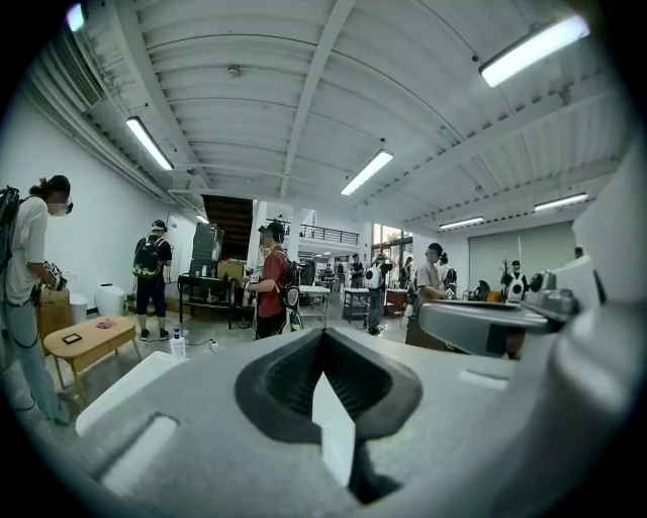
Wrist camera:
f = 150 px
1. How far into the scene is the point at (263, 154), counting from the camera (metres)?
I'd say 2.061 metres.
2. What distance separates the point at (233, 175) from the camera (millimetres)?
It's 2598 millimetres away.
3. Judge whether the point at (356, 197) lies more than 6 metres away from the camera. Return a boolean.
false
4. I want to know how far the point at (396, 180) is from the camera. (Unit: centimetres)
Maybe 249.1 centimetres.
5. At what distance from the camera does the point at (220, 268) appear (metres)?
Somewhere near 2.685 metres.
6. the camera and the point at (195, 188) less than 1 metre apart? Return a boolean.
false
